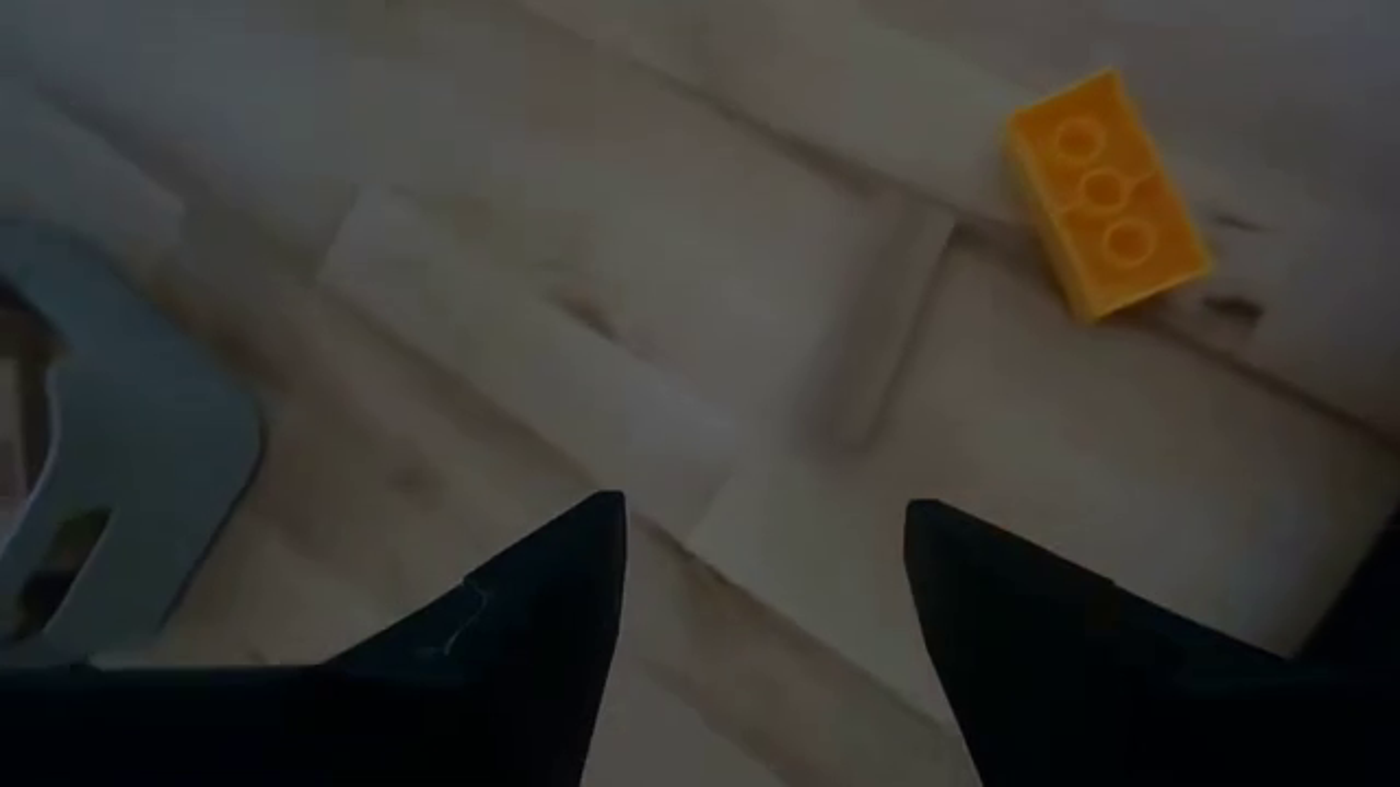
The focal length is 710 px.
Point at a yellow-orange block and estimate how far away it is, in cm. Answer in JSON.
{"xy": [1121, 237], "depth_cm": 19.5}
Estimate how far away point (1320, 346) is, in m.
0.199
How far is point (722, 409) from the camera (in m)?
0.243
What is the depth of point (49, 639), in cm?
25.1
